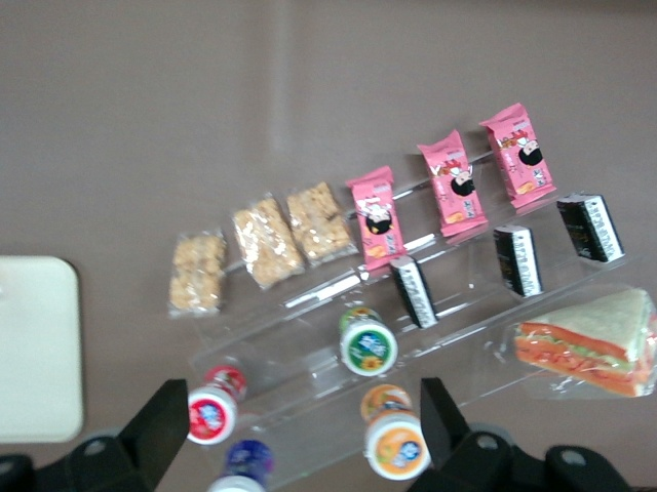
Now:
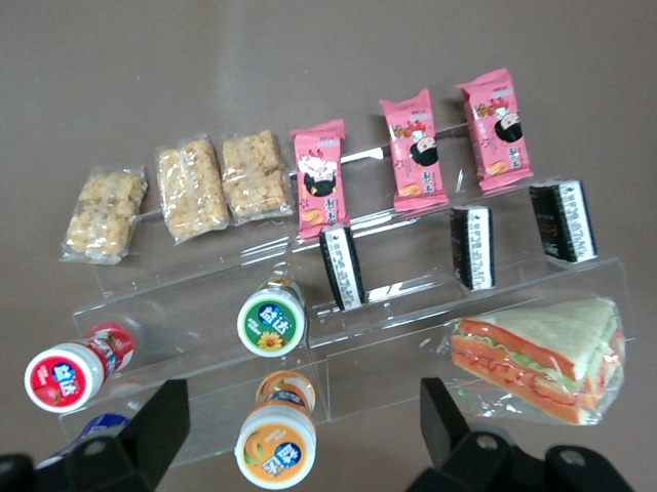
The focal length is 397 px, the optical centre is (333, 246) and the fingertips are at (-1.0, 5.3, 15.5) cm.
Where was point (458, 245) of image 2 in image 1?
[507, 261]
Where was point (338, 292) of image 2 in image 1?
[414, 314]
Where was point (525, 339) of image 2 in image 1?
[580, 334]
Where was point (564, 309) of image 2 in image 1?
[605, 303]
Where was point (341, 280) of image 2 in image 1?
[416, 304]
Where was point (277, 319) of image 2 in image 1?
[375, 344]
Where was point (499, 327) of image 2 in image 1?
[556, 326]
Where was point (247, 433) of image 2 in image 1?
[376, 438]
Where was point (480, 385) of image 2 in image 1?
[546, 375]
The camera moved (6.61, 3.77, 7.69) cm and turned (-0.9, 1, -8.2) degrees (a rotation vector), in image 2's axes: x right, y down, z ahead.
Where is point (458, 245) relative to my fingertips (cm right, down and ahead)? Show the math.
Same point in image 1: (507, 261)
Lens distortion: small
Without the rotation = (507, 261) rotated by (0.9, -1, 8.2) degrees = (495, 279)
Shift in x = 495 - 458 = 37 px
Pixels from centre = 495 - 333 = 162 px
Depth = (focal length * move right - pixels from centre * move ahead) / shift = (397 * 6.61 - 162 * 7.69) / 37 = (2624.17 - 1245.78) / 37 = 1378.39 / 37 = 37.3 cm
Right of the camera = (x - centre x) * depth / focal length = (458 - 333) * 37.3 / 397 = 11.7 cm
Down from the camera = (y - centre y) * depth / focal length = (245 - 246) * 37.3 / 397 = -0.1 cm
From the fingertips = (right, down, depth) - fingertips = (11.7, -0.1, 37.3) - (-1.0, 5.3, 15.5) = (12.7, -5.4, 21.8) cm
Between the fingers? no
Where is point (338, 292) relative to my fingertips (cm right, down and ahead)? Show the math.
Same point in image 1: (414, 314)
Lens distortion: small
Without the rotation = (414, 314) rotated by (0.9, -1, 8.2) degrees = (397, 318)
Shift in x = 397 - 338 = 59 px
Pixels from centre = 397 - 333 = 64 px
Depth = (focal length * move right - pixels from centre * move ahead) / shift = (397 * 6.61 - 64 * 7.69) / 59 = (2624.17 - 492.16) / 59 = 2132.01 / 59 = 36.1 cm
Right of the camera = (x - centre x) * depth / focal length = (338 - 333) * 36.1 / 397 = 0.5 cm
Down from the camera = (y - centre y) * depth / focal length = (292 - 246) * 36.1 / 397 = 4.2 cm
From the fingertips = (right, down, depth) - fingertips = (0.5, 4.2, 36.1) - (-1.0, 5.3, 15.5) = (1.5, -1.1, 20.6) cm
Between the fingers? no
